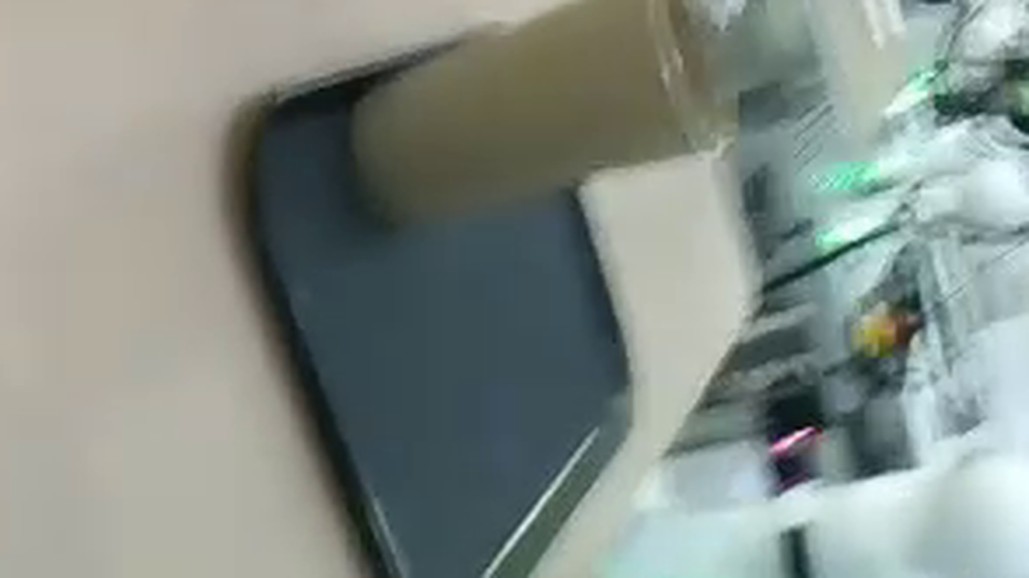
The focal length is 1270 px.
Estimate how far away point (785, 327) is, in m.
2.884
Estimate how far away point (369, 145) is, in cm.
56.1
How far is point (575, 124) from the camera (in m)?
0.519
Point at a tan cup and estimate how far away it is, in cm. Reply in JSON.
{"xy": [607, 82], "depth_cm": 50.5}
